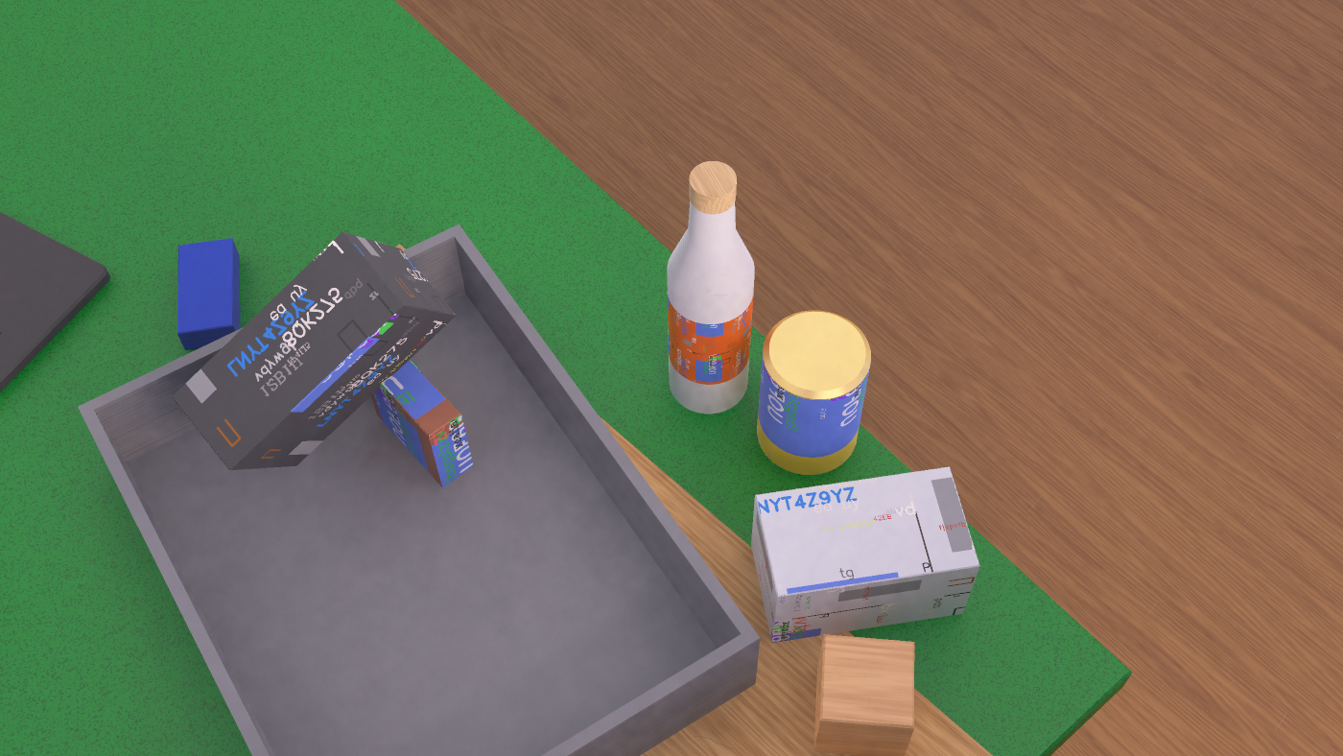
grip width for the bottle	0.058 m
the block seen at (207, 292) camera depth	1.164 m
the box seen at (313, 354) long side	0.181 m
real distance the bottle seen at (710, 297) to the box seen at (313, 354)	0.263 m
